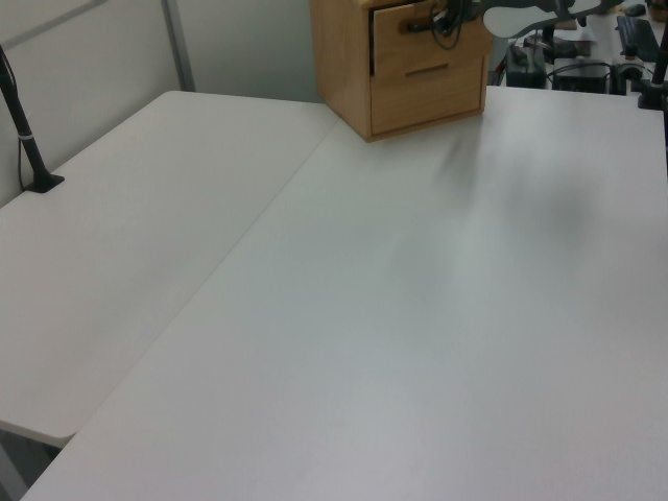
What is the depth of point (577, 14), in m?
1.042
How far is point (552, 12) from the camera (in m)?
1.058
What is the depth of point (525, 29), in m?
1.114
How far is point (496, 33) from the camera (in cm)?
114.7
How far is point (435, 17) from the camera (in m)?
1.332
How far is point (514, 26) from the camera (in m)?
1.112
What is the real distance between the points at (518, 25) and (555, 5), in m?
0.077
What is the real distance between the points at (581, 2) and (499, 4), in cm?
14.1
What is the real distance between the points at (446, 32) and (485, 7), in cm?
29.1
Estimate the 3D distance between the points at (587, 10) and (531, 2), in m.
0.090
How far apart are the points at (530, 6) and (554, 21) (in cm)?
4.8
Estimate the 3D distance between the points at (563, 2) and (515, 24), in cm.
9.4
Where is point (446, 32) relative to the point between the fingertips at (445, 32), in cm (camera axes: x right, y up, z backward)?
-0.2, -0.7, 2.2
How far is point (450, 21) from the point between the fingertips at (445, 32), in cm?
7.0
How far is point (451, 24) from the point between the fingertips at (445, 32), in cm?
7.1
